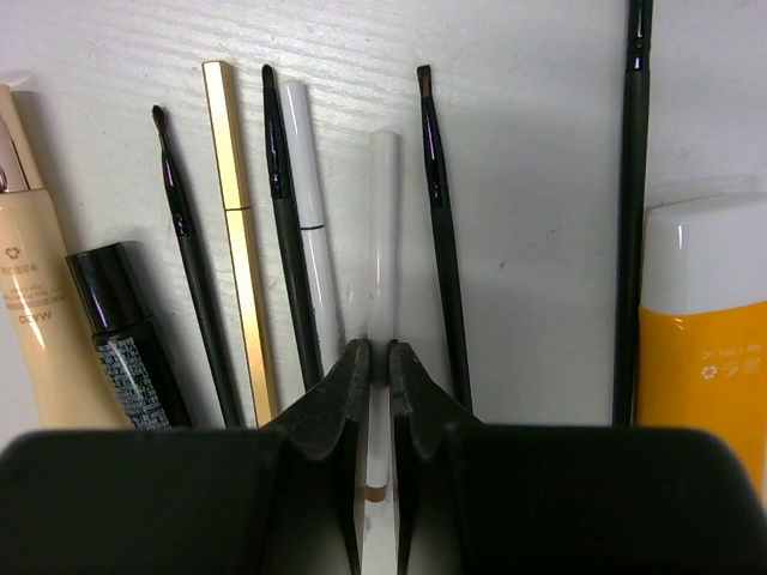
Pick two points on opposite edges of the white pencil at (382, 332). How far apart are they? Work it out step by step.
Real span: about 12.1 cm
Edges: (380, 501), (385, 132)
Span in pixels = sqrt((385 - 380)^2 + (501 - 132)^2) = 369 px
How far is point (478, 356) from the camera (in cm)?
15.0
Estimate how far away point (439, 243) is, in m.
0.138
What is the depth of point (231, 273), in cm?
14.7
